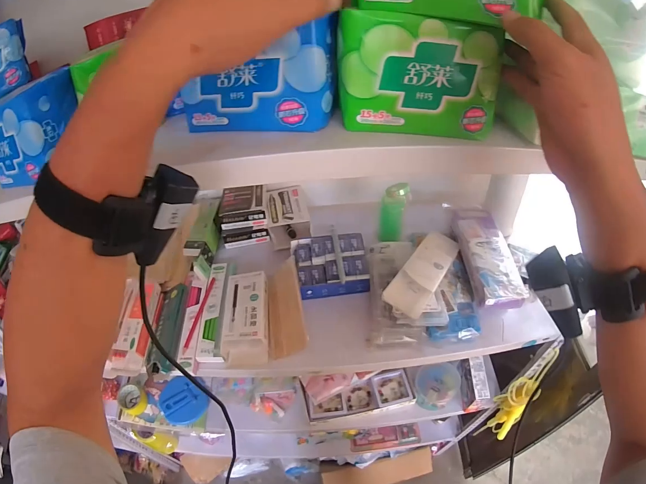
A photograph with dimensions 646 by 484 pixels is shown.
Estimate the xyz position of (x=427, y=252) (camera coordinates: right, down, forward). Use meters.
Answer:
(0.186, 0.019, 0.599)

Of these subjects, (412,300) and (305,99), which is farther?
(412,300)

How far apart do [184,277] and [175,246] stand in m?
0.074

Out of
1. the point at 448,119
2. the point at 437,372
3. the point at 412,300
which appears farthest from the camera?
the point at 437,372

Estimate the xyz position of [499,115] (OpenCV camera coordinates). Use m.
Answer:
(0.179, -0.129, 0.299)

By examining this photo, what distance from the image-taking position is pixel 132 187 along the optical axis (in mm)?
177

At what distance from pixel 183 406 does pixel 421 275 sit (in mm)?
724

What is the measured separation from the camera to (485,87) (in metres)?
0.238

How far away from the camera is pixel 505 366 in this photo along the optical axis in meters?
1.130

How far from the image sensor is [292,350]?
533 millimetres

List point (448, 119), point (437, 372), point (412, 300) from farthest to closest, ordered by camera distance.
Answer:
point (437, 372) → point (412, 300) → point (448, 119)

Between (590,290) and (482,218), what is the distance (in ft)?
1.678

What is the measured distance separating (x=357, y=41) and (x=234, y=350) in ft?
1.585

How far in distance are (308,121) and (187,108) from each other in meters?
0.121

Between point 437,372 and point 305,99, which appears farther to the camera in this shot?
point 437,372

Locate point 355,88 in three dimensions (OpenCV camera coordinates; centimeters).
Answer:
(2.6, -12.3, 25.6)

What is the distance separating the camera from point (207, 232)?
27.44 inches

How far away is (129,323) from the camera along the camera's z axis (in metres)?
0.531

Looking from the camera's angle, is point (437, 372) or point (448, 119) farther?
point (437, 372)

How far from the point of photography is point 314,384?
81.6cm

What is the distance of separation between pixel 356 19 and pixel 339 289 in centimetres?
46.6

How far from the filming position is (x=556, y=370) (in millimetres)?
672

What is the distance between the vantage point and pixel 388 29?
218 mm
